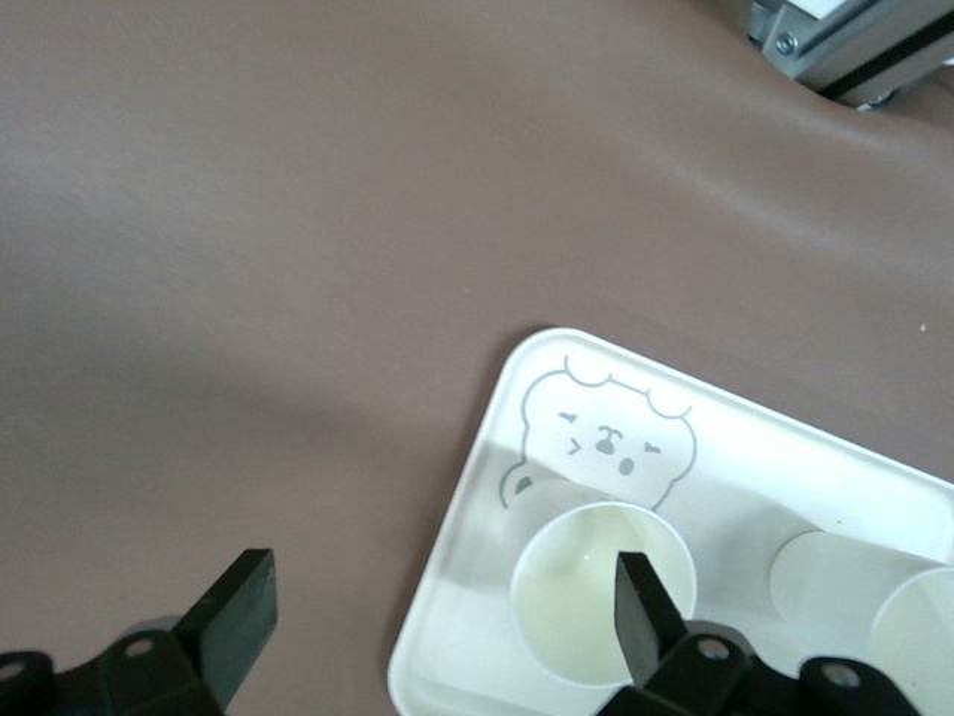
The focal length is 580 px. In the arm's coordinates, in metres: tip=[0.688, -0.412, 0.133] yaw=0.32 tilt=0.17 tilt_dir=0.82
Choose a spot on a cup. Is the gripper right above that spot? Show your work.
Cup: at (869, 603)
Spot straight below the gripper: (422, 483)
Error right in the image ≈ 0.193 m
Error up in the image ≈ -0.047 m
Image right, in the arm's axes = (cos(yaw), sin(yaw)) = (cos(0.32), sin(0.32)) = (0.949, 0.315)
Image up, in the arm's axes = (-sin(yaw), cos(yaw)) = (-0.315, 0.949)
Move = error right × image right + error up × image up = 0.193 × (0.949, 0.315) + (-0.047) × (-0.315, 0.949) = (0.198, 0.016) m
New position = tip + move = (0.688, -0.412) + (0.198, 0.016) = (0.886, -0.396) m
Length of the move = √(0.198² + 0.016²) = 0.199 m
Lined up (within 0.02 m)? 0.199 ≥ 0.02, so no
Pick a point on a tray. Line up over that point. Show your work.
Tray: at (743, 478)
Spot straight below the gripper: (422, 483)
Error right in the image ≈ 0.179 m
Error up in the image ≈ -0.004 m
Image right, in the arm's axes = (cos(yaw), sin(yaw)) = (cos(0.32), sin(0.32)) = (0.949, 0.315)
Image up, in the arm's axes = (-sin(yaw), cos(yaw)) = (-0.315, 0.949)
Move = error right × image right + error up × image up = 0.179 × (0.949, 0.315) + (-0.004) × (-0.315, 0.949) = (0.171, 0.053) m
New position = tip + move = (0.688, -0.412) + (0.171, 0.053) = (0.859, -0.359) m
Length of the move = √(0.171² + 0.053²) = 0.179 m
Lined up already (within 0.02 m)? 0.179 ≥ 0.02, so no
